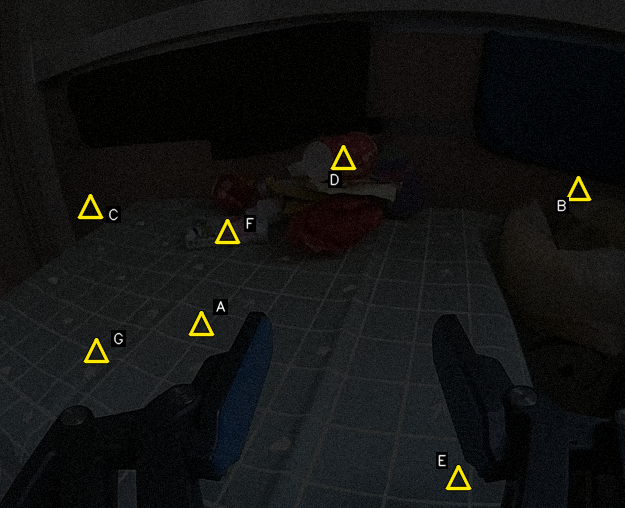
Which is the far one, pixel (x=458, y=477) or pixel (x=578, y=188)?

pixel (x=578, y=188)

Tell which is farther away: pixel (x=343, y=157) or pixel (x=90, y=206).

pixel (x=90, y=206)

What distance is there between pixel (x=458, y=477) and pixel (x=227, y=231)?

394 mm

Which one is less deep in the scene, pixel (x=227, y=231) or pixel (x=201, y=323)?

pixel (x=201, y=323)

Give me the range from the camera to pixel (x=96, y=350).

314 mm

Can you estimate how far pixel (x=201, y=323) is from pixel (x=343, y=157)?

257 mm

